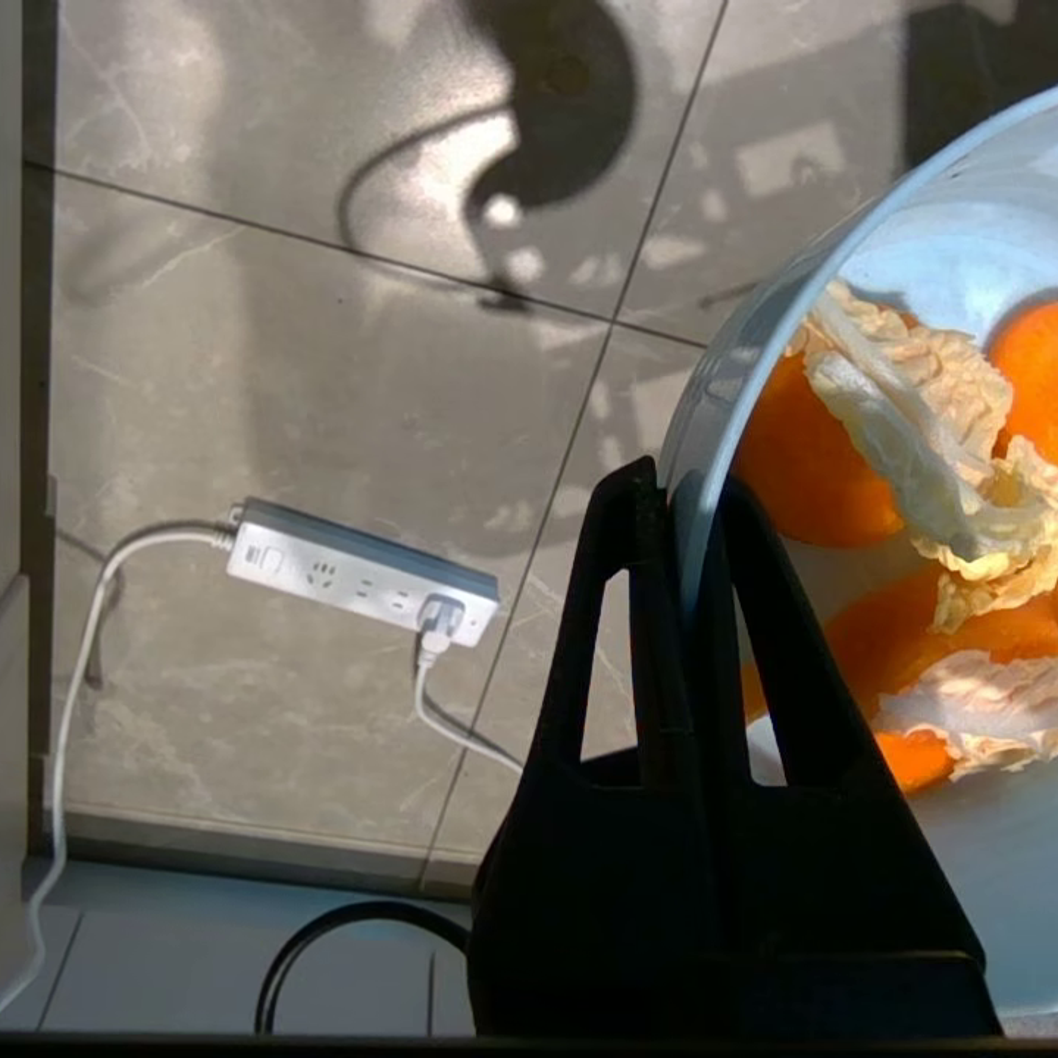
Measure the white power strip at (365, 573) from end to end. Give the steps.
Real span: about 21.0 cm
Edge pixels: (235, 534), (494, 612)
Span in the image = sqrt((494 - 235)^2 + (612 - 534)^2) = 270 px
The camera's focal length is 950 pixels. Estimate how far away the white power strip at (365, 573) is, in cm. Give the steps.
Distance = focal length * real span / span in the image = 950 * 21.0 / 270 = 73.9 cm
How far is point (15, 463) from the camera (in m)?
0.59
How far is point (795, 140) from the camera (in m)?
0.63
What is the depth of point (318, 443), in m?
0.71
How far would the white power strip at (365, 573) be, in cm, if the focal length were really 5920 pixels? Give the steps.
Distance = focal length * real span / span in the image = 5920 * 21.0 / 270 = 460.4 cm
